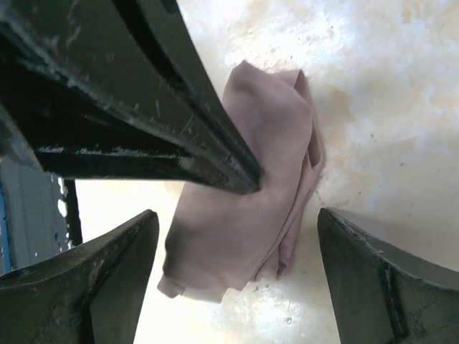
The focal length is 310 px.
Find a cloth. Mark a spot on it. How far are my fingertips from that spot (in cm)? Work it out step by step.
Where the fingertips would meet: pixel (238, 216), depth ≈ 14.9 cm
Cloth: pixel (232, 232), depth ≈ 13.8 cm
Forward = object depth − fingertip depth = 13.8 − 14.9 = -1.1 cm
Right of the fingertips ≈ -0.2 cm
Down from the fingertips ≈ 0.5 cm
Straight-line distance = √(forward² + right² + down²) = √((-1.1)² + (-0.2)² + 0.5²) = 1.2 cm
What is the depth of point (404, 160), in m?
0.140
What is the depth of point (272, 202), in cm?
13.8
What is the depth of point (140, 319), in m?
0.191
